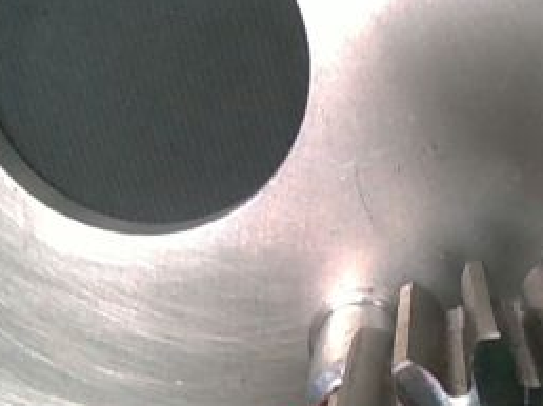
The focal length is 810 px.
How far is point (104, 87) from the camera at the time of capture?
133mm

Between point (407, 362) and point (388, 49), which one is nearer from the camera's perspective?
point (407, 362)

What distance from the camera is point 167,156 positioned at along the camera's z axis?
5.26 inches

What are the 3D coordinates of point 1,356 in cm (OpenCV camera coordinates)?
(-4.2, 2.5, 13.9)

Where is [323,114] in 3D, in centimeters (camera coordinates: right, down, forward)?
(0.8, -1.3, 12.5)

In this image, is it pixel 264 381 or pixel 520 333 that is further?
pixel 264 381

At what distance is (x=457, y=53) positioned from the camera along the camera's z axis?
12.0 centimetres

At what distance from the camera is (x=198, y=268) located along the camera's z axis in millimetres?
132

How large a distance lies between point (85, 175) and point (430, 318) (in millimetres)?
67

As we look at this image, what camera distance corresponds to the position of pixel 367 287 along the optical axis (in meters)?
0.13

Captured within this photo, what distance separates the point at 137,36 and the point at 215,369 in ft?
0.18

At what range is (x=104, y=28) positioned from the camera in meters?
0.13

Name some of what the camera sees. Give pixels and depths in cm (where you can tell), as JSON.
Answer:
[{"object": "round metal plate", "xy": [445, 38], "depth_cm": 12.0}, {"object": "short metal pin", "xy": [350, 333]}]

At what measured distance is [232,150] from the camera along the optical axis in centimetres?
13.2

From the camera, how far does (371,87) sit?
0.403ft

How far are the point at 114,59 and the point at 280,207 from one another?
0.03 metres

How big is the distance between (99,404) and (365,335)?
0.06m
